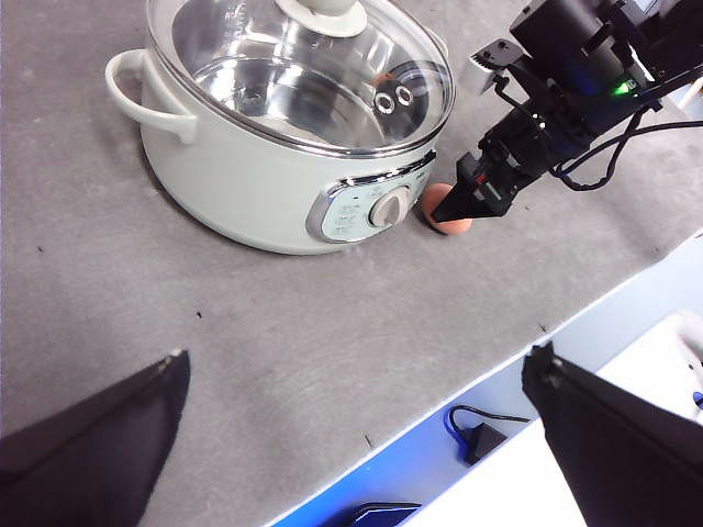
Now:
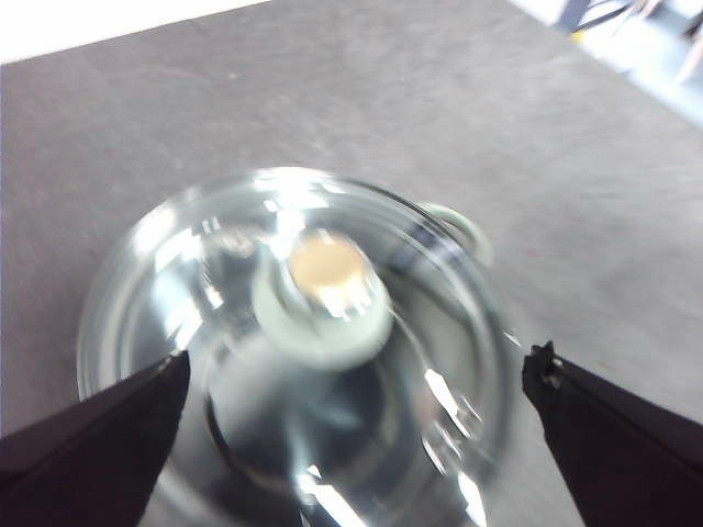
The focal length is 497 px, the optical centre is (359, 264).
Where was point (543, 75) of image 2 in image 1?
hidden
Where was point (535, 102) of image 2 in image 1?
hidden
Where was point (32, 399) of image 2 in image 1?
[67, 102]
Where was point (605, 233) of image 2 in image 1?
hidden
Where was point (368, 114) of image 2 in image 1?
out of view
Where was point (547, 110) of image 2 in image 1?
hidden
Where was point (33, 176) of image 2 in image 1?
out of view
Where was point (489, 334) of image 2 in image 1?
[438, 95]
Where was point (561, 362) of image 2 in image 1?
on the gripper
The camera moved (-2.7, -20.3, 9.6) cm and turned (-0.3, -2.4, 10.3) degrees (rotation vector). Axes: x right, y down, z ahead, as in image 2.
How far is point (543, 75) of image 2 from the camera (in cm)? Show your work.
Same point in image 1: hidden, so can't triangulate
Estimated depth ≈ 78.6 cm
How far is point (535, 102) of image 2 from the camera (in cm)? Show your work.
Same point in image 1: hidden, so can't triangulate
Estimated depth ≈ 73.4 cm
